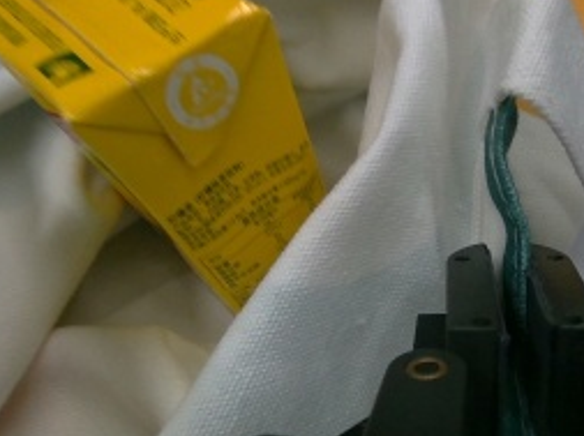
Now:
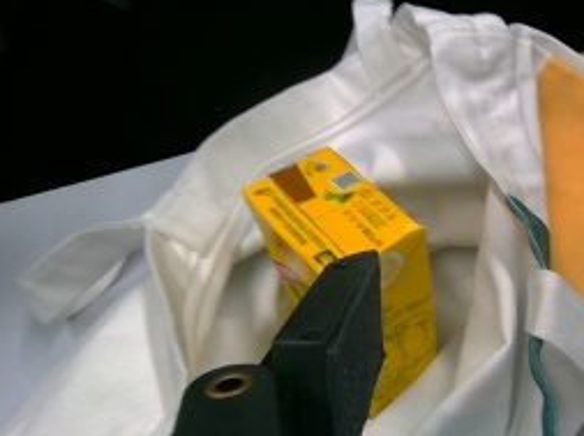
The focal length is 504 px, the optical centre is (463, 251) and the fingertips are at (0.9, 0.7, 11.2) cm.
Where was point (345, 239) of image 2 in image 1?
[108, 35]
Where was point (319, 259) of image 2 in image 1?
[50, 70]
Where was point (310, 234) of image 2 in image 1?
[35, 26]
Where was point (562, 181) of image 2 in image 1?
out of view
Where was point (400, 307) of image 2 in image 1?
[257, 168]
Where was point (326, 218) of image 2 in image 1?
out of view
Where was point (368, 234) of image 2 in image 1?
[154, 23]
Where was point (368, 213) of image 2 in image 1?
out of view
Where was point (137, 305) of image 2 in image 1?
out of view
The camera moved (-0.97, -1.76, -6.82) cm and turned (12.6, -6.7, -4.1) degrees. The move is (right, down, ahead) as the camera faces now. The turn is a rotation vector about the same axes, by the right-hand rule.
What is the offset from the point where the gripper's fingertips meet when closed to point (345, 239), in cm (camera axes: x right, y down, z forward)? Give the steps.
Same point in image 1: (108, 35)
Lens distortion: small
Without the rotation = (108, 35) rotated by (-12.6, 6.7, 4.1) degrees = (220, 147)
Disparity in x = 220 − 345 = -125 px
Pixels from centre = 220 − 463 = -243 px
Depth = (focal length × move right − pixels from centre × move ahead) ÷ disparity = (504 × (-0.97) − (-243) × (-6.82)) ÷ (-125) = (-488.88 − 1657.26) ÷ (-125) = -2146.14 ÷ (-125) = 17.2 cm
Right of the camera = (x − centre x) × depth ÷ focal length = (345 − 463) × 17.2 ÷ 504 = -4.0 cm
Down from the camera = (y − centre y) × depth ÷ focal length = (239 − 251) × 17.2 ÷ 504 = -0.4 cm
From the fingertips = (right, down, depth) − fingertips = (-4.0, -0.4, 17.2) − (0.9, 0.7, 11.2) = (-4.9, -1.1, 6.0) cm
Would the fingertips close on that exact spot? no
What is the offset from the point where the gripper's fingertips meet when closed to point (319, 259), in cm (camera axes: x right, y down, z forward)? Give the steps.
Same point in image 1: (50, 70)
Lens distortion: small
Without the rotation = (50, 70) rotated by (-12.6, 6.7, 4.1) degrees = (167, 174)
Disparity in x = 167 − 319 = -152 px
Pixels from centre = 167 − 463 = -296 px
Depth = (focal length × move right − pixels from centre × move ahead) ÷ disparity = (504 × (-0.97) − (-296) × (-6.82)) ÷ (-152) = (-488.88 − 2018.72) ÷ (-152) = -2507.6 ÷ (-152) = 16.5 cm
Right of the camera = (x − centre x) × depth ÷ focal length = (319 − 463) × 16.5 ÷ 504 = -4.7 cm
Down from the camera = (y − centre y) × depth ÷ focal length = (259 − 251) × 16.5 ÷ 504 = 0.3 cm
From the fingertips = (right, down, depth) − fingertips = (-4.7, 0.3, 16.5) − (0.9, 0.7, 11.2) = (-5.6, -0.4, 5.3) cm
Would the fingertips close on that exact spot? no
